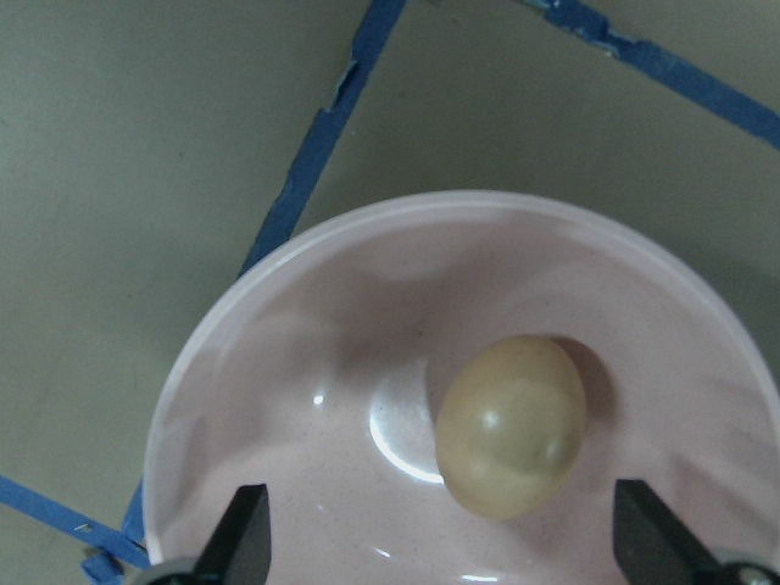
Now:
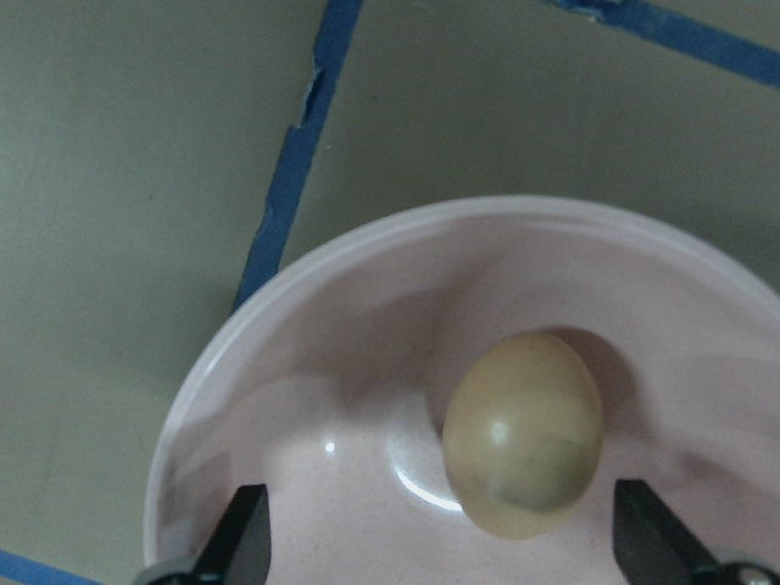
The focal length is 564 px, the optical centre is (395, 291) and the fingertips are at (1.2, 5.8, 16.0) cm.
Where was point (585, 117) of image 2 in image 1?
[591, 141]
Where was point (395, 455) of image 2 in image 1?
[375, 424]
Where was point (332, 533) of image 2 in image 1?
[305, 488]
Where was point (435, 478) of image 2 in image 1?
[409, 451]
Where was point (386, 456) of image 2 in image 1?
[367, 424]
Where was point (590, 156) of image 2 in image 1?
[591, 177]
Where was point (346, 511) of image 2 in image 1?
[322, 469]
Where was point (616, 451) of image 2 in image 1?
[592, 451]
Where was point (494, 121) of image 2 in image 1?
[507, 131]
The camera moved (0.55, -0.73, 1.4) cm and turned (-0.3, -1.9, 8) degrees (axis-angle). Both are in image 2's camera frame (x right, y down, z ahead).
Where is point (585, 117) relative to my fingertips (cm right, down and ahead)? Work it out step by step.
In image 1: (591, 141)
Lens distortion: small
Without the rotation = (591, 141) rotated by (0.3, 1.9, -8) degrees = (589, 109)
Disparity in y = 109 - 117 = -8 px, too small to triangulate
Estimated depth ≈ 17.0 cm
Right of the camera = (x - centre x) · depth / focal length = (585 - 395) · 17.0 / 564 = 5.7 cm
Down from the camera = (y - centre y) · depth / focal length = (117 - 291) · 17.0 / 564 = -5.2 cm
Offset = (right, down, depth) - fingertips = (5.7, -5.2, 17.0) - (1.2, 5.8, 16.0) = (4.5, -11.0, 1.0) cm
Would closing now pinch that exact spot? no
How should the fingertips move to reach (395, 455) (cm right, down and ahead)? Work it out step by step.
In image 1: (375, 424)
Lens distortion: small
Without the rotation = (375, 424) rotated by (0.3, 1.9, -8) degrees = (412, 421)
Disparity in y = 421 - 455 = -34 px
Pixels from centre = 421 - 291 = 130 px
Depth = (focal length · move down - pixels from centre · move ahead) / disparity = (564 · (-0.73) - 130 · 1.4) / (-34) = (-411.72 - 182) / (-34) = -593.72 / (-34) = 17.5 cm
Right of the camera = (x - centre x) · depth / focal length = (395 - 395) · 17.5 / 564 = 0.0 cm
Down from the camera = (y - centre y) · depth / focal length = (455 - 291) · 17.5 / 564 = 5.1 cm
Offset = (right, down, depth) - fingertips = (0.0, 5.1, 17.5) - (1.2, 5.8, 16.0) = (-1.2, -0.7, 1.5) cm
Would closing now pinch that exact spot? no
